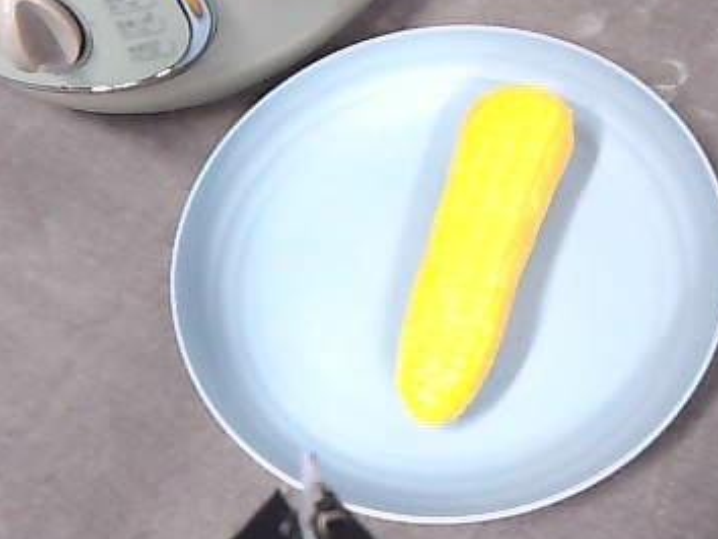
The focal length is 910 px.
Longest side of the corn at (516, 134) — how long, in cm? ~13.0 cm
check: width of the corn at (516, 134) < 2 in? yes
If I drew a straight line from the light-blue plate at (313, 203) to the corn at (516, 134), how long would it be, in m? ~0.086 m
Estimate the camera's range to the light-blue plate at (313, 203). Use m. ~0.371 m
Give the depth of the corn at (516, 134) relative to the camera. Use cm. ~32.9 cm
